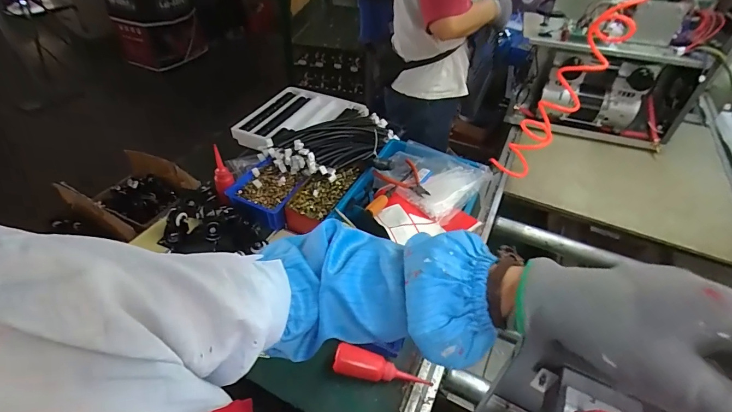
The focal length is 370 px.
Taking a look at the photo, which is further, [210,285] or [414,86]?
[414,86]

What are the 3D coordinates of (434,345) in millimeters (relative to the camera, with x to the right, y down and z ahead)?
(47, 97, 254)

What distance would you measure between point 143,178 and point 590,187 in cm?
191.2

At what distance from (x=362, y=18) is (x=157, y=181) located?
1.203m

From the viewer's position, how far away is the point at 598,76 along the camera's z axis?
1140 mm

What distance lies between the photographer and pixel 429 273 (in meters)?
0.250

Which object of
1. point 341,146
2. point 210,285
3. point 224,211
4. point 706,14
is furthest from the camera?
point 706,14

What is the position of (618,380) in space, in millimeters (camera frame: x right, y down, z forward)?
(142, 98, 206)

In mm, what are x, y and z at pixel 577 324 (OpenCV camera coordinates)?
(121, 68, 210)

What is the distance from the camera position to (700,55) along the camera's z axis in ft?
3.306

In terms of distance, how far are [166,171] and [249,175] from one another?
1.043m

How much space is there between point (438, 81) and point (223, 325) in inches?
41.17

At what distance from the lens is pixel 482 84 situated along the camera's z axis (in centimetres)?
133.9

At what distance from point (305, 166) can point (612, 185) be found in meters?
1.008

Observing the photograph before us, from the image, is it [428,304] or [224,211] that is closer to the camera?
[428,304]

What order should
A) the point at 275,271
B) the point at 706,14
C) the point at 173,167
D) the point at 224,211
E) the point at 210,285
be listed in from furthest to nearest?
the point at 173,167
the point at 706,14
the point at 224,211
the point at 275,271
the point at 210,285

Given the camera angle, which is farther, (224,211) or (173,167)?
(173,167)

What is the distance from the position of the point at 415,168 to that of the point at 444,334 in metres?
0.711

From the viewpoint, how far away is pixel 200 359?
9.13 inches

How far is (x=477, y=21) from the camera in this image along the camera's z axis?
2.953 ft

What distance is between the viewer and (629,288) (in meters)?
0.209

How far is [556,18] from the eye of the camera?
1.200m

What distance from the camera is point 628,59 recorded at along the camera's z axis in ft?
3.543
